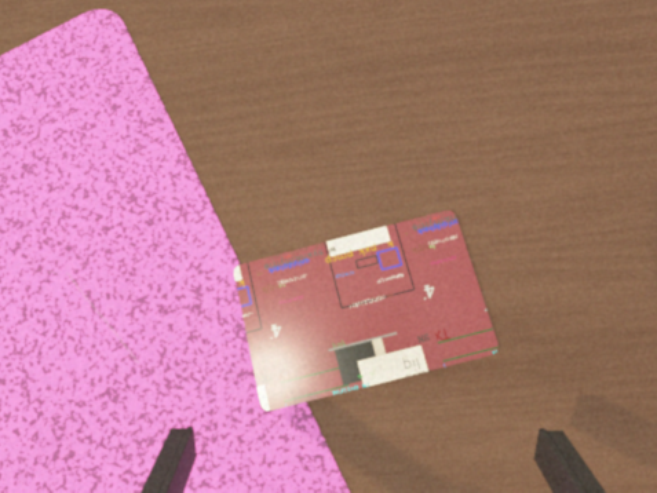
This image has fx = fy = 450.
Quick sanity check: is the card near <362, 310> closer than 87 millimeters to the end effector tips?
yes
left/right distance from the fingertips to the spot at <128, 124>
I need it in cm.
left: 9.4 centimeters
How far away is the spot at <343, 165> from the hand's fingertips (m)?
0.101 meters
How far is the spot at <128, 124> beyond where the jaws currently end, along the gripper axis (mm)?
94 millimeters
